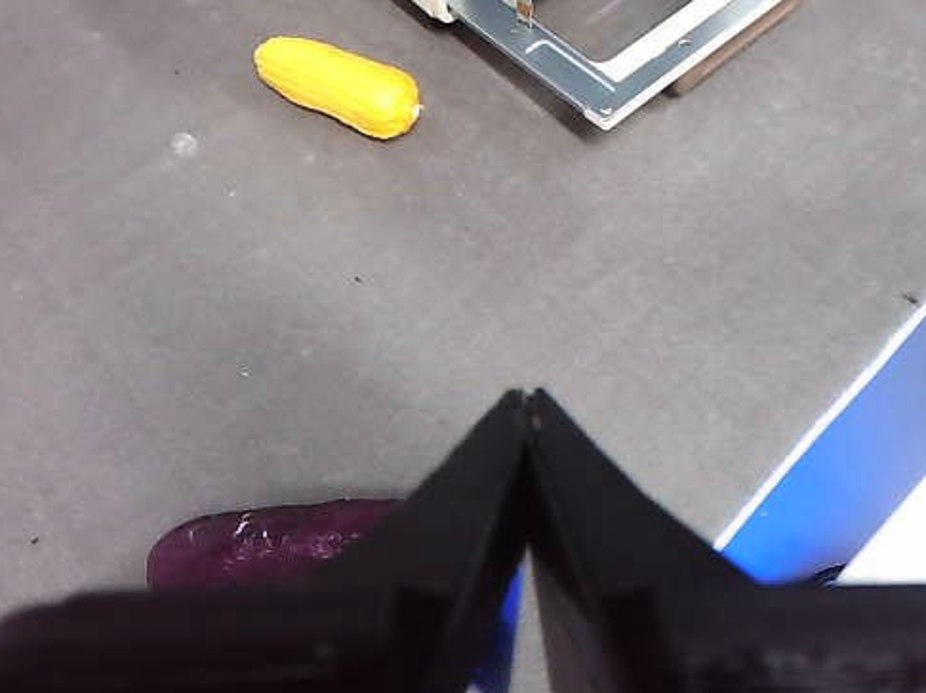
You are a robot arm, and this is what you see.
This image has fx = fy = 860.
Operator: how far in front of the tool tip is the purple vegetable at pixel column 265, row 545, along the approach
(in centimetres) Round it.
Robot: 23
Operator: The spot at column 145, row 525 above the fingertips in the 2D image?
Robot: no
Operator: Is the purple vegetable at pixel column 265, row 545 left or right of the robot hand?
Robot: left
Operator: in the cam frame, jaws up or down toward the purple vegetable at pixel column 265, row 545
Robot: down
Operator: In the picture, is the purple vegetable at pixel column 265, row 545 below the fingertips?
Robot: yes
